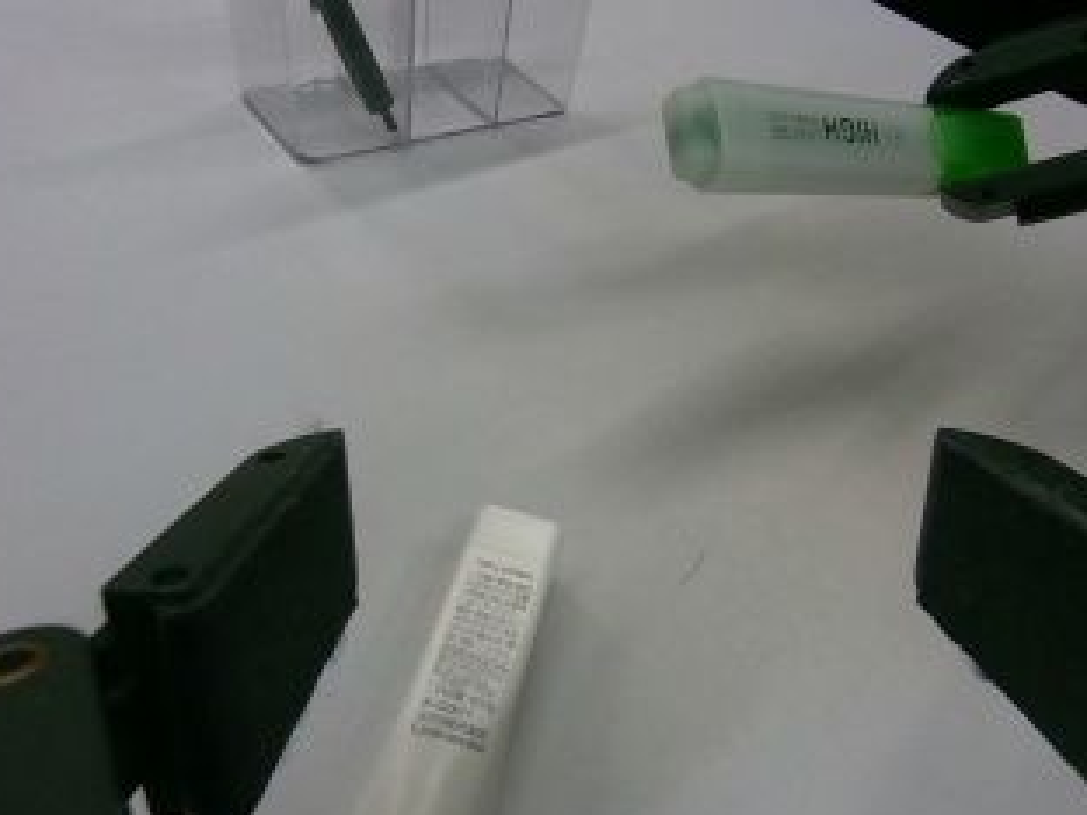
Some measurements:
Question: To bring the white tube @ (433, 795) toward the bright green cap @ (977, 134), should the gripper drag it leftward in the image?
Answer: No

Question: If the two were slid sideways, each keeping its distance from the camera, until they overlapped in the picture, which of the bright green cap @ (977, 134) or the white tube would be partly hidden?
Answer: The bright green cap

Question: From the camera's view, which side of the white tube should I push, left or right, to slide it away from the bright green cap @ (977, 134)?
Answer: Right

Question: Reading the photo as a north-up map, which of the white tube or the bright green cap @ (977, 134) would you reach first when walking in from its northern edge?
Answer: The bright green cap

